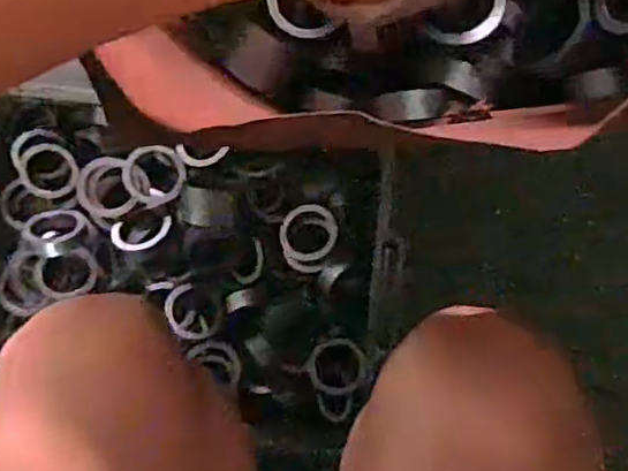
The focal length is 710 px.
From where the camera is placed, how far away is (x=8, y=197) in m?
0.716

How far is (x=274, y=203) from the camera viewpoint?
662mm

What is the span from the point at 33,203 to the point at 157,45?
1.217ft

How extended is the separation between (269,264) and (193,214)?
85 millimetres

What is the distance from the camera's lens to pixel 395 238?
628 mm

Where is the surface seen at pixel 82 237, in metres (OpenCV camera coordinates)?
(-0.216, 0.001, 0.709)

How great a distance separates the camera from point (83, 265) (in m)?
0.730

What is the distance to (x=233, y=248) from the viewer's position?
2.215 ft

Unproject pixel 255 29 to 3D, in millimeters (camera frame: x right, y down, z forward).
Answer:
(-36, -127, 440)

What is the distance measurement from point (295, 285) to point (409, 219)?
0.426 feet

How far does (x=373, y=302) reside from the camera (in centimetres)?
65.0

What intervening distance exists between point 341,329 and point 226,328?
10.8 centimetres

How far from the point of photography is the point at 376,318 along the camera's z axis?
651 mm

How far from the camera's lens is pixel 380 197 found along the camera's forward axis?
24.65 inches

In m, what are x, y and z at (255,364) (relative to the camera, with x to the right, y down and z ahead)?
(-0.052, 0.119, 0.689)

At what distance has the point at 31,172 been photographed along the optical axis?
0.719 m
